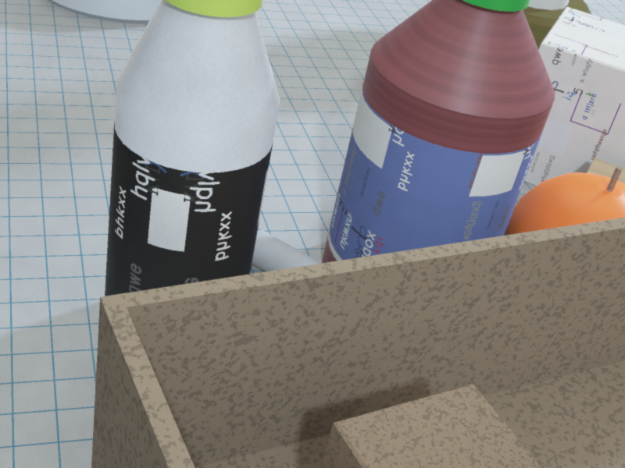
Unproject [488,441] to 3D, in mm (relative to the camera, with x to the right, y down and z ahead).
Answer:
(46, 54, 232)

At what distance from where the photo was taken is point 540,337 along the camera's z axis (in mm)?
319

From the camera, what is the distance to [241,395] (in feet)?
0.872

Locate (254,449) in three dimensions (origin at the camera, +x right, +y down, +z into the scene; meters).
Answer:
(-0.019, 0.069, 0.285)

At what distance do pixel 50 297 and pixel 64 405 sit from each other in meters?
0.054

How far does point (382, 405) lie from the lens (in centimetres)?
30.1

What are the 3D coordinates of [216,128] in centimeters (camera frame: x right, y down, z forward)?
(-2.7, -3.0, 25.5)

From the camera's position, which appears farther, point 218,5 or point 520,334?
point 520,334

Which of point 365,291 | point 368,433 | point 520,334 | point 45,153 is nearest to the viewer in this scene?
point 368,433

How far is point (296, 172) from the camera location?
1.424 feet

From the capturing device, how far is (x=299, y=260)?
1.163 ft

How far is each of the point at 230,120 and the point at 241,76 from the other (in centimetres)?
1.3

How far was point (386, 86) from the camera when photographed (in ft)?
1.013

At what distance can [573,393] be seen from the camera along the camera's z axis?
0.336 meters

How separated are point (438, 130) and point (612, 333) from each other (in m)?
0.109

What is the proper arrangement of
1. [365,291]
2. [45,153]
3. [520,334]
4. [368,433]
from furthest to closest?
[45,153] > [520,334] > [365,291] > [368,433]

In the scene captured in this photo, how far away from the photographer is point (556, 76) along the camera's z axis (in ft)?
1.418

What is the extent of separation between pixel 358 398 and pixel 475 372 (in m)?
0.047

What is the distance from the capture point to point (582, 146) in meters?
0.444

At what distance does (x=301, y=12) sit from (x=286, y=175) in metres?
0.208

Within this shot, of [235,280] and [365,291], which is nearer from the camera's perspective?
[235,280]

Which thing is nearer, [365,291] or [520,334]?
[365,291]

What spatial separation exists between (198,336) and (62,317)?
0.102 metres
